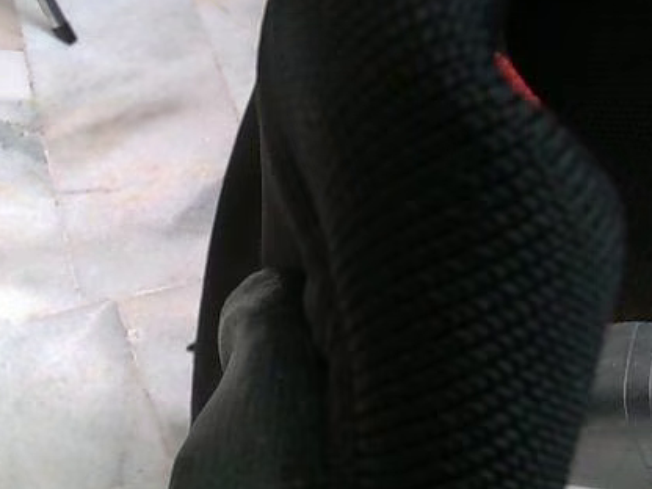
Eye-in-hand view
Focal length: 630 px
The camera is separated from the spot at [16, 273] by 79.6 centimetres.
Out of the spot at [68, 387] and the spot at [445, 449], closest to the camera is the spot at [445, 449].
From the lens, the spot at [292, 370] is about 6.9 centimetres away.
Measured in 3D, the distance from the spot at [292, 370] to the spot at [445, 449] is 1.8 centimetres.
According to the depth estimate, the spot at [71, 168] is 90.6 centimetres from the camera.
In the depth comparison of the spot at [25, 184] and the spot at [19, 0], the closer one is the spot at [25, 184].
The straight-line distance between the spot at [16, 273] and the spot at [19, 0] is 52.9 centimetres.
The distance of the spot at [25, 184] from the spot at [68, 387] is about 30.9 centimetres.
